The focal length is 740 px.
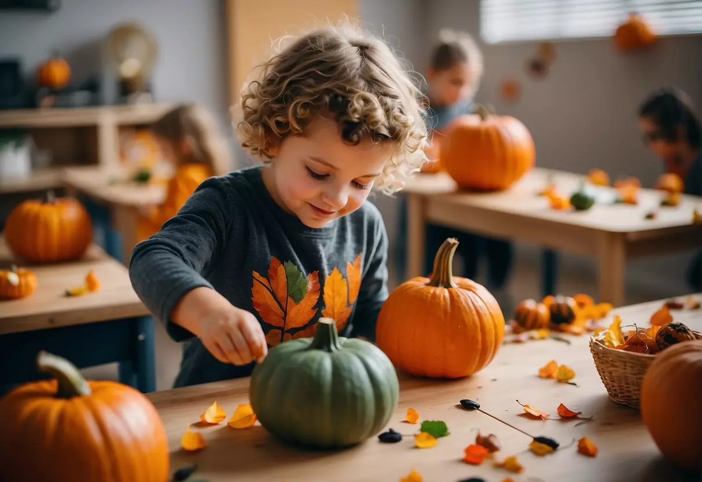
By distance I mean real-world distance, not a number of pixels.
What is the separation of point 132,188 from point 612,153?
2778mm

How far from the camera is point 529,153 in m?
3.11

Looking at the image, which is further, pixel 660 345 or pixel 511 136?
pixel 511 136

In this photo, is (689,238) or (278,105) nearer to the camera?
(278,105)

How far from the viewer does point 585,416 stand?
3.59 feet

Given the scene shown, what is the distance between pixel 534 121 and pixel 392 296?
399 cm

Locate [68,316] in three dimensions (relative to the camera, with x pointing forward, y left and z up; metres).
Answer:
(1.68, 0.64, -0.17)

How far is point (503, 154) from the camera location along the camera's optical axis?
3.00 metres

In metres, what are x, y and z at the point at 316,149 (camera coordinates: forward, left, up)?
(1.21, 0.06, 0.15)

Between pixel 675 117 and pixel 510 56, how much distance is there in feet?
5.82

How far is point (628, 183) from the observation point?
3221 millimetres

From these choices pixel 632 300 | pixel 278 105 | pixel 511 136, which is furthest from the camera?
pixel 632 300

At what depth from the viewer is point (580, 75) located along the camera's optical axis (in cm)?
461

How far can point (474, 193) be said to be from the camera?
3076 millimetres

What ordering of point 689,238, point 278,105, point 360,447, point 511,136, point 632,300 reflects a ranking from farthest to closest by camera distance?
point 632,300 → point 511,136 → point 689,238 → point 278,105 → point 360,447

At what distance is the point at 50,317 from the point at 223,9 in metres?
3.96

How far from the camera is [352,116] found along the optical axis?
3.91 feet

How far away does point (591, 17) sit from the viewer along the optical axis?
4.49 metres

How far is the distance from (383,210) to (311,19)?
5.04 ft

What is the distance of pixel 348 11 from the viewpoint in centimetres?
554

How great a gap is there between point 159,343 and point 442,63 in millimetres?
2102

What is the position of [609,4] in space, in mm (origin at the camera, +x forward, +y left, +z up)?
(4344, -1510, 1380)

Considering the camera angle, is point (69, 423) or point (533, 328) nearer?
point (69, 423)
